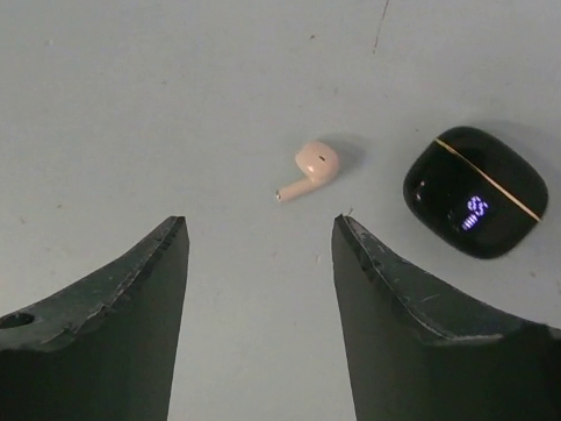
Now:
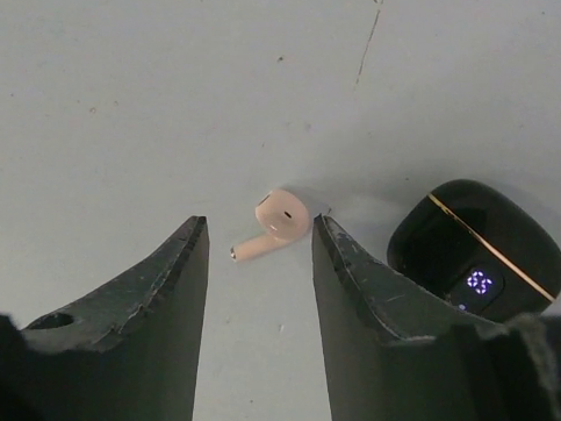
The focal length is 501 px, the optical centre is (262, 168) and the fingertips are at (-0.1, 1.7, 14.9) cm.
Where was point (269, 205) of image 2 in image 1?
[306, 153]
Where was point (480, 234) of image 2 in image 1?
[479, 167]
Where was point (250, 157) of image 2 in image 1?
[289, 116]
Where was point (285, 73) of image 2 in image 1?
[315, 48]
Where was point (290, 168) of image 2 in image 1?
[323, 123]
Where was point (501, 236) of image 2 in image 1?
[496, 170]
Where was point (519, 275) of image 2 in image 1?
[511, 199]
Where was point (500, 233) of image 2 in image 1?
[495, 167]
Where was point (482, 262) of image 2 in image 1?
[480, 190]
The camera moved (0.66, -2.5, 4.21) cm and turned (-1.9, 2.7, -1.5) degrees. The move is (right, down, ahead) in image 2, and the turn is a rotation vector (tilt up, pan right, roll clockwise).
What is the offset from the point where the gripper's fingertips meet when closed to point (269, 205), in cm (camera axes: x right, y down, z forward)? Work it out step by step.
Same point in image 1: (306, 153)
Lens distortion: small
Corrected for the turn = (306, 153) rotated by (1.9, -2.7, 1.5) degrees = (283, 137)
Disparity in y = 137 - 205 = -68 px
Pixels from centre = 137 - 168 = -31 px
Depth = (focal length · move down - pixels from centre · move ahead) / disparity = (501 · (-2.5) - (-31) · 4.21) / (-68) = (-1252.5 - (-130.51)) / (-68) = -1121.99 / (-68) = 16.5 cm
Right of the camera = (x - centre x) · depth / focal length = (269 - 262) · 16.5 / 501 = 0.2 cm
Down from the camera = (y - centre y) · depth / focal length = (205 - 168) · 16.5 / 501 = 1.2 cm
From the fingertips = (right, down, depth) - fingertips = (0.2, 1.2, 16.5) - (-0.1, 1.7, 14.9) = (0.3, -0.5, 1.6) cm
If I closed now, would that point be between the fingertips? maybe
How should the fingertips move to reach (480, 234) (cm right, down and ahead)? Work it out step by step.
Same point in image 1: (479, 167)
Lens distortion: small
Corrected for the turn = (479, 167) rotated by (1.9, -2.7, 1.5) degrees = (452, 156)
Disparity in y = 156 - 234 = -78 px
Pixels from centre = 156 - 168 = -12 px
Depth = (focal length · move down - pixels from centre · move ahead) / disparity = (501 · (-2.5) - (-12) · 4.21) / (-78) = (-1252.5 - (-50.52)) / (-78) = -1201.98 / (-78) = 15.4 cm
Right of the camera = (x - centre x) · depth / focal length = (480 - 262) · 15.4 / 501 = 6.7 cm
Down from the camera = (y - centre y) · depth / focal length = (234 - 168) · 15.4 / 501 = 2.0 cm
From the fingertips = (right, down, depth) - fingertips = (6.7, 2.0, 15.4) - (-0.1, 1.7, 14.9) = (6.8, 0.3, 0.5) cm
If I closed now, would that point be between the fingertips? no
